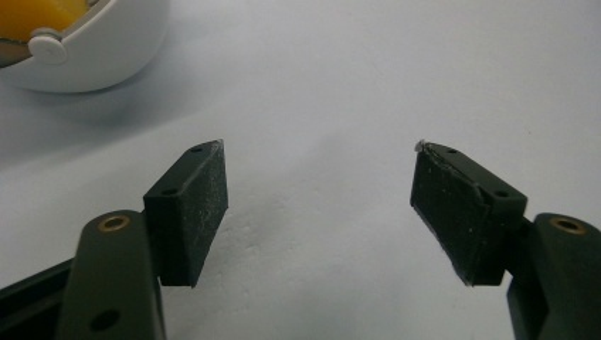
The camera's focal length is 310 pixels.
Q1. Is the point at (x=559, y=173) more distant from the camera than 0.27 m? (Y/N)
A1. N

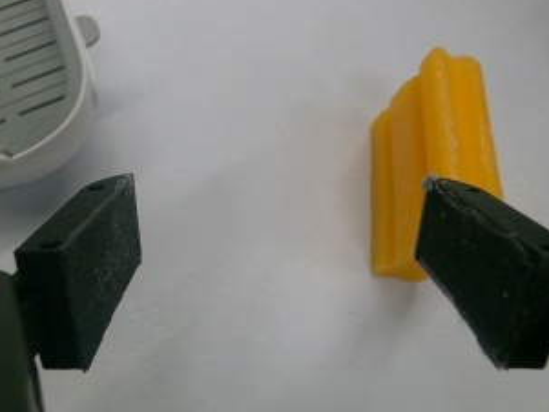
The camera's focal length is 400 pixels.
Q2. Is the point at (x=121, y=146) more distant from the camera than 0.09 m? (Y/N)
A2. Y

